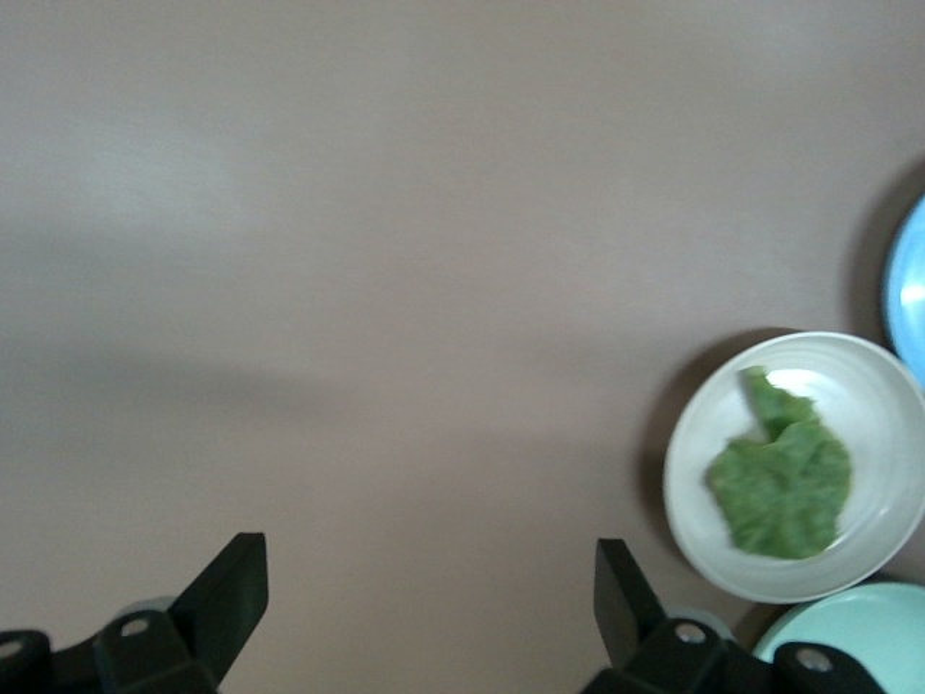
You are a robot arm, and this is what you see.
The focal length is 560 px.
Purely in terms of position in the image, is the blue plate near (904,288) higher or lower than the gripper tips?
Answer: In the image, the blue plate near (904,288) appears higher than the gripper tips.
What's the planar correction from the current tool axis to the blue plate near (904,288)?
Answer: Shift 0.321 m right and 0.088 m up.
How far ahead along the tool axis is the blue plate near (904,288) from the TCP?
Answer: 0.240 m forward.
